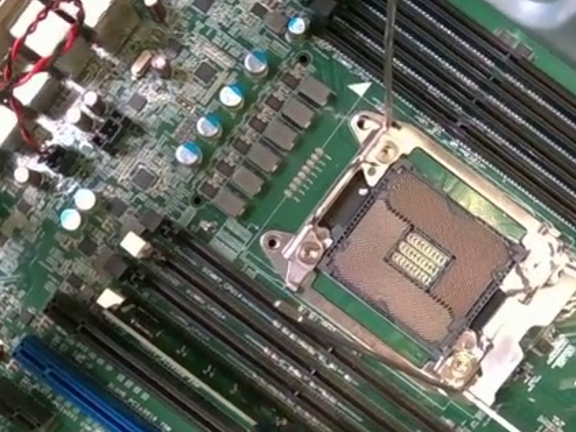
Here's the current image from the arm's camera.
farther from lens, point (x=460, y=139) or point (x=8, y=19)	point (x=460, y=139)
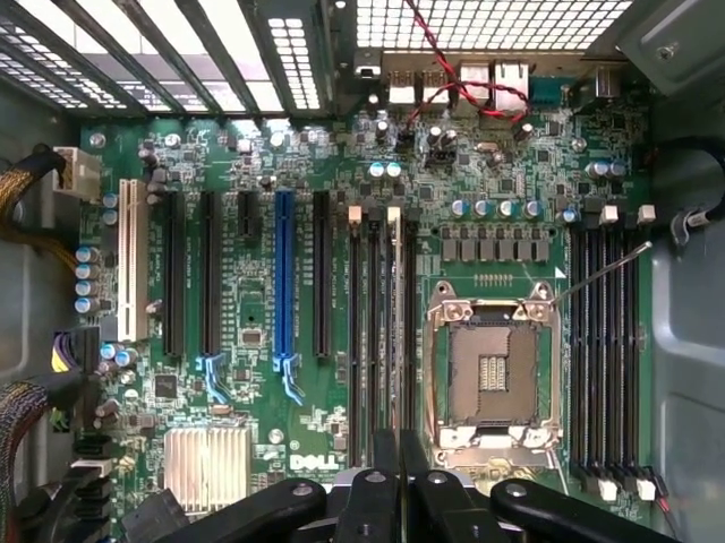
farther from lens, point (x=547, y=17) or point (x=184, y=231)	point (x=184, y=231)
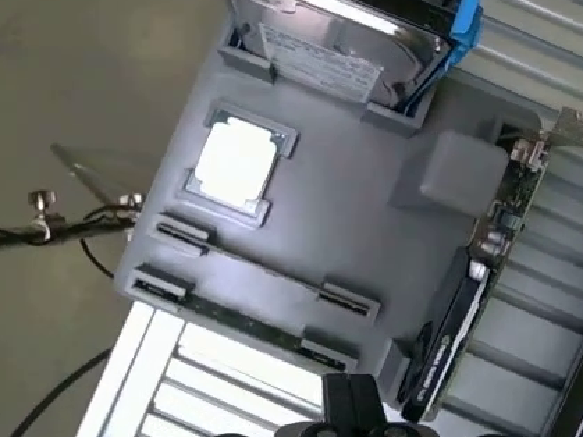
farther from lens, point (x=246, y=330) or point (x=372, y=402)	point (x=246, y=330)
